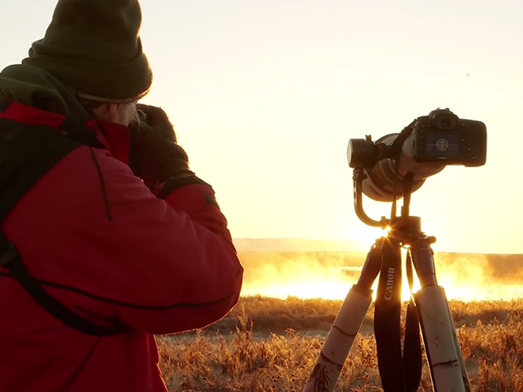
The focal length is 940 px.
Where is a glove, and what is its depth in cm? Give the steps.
Location: (157, 151)
Edges: (141, 104), (164, 196)
Size in the image = sqrt((164 - 141)**2 + (196 - 104)**2) = 95 px
True size ~ 16.8 cm
Distance from the camera = focal length * true size / size in the image = 940 * 16.8 / 95 = 166.2 cm
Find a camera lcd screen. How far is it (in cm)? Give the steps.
Location: (442, 144)
Edges: (426, 144), (458, 145)
Size in the image = sqrt((458 - 426)**2 + (145 - 144)**2) = 32 px
True size ~ 6.7 cm
Distance from the camera = focal length * true size / size in the image = 940 * 6.7 / 32 = 196.8 cm
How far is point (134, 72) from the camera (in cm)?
161.7
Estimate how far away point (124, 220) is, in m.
1.479
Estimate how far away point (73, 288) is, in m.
1.482
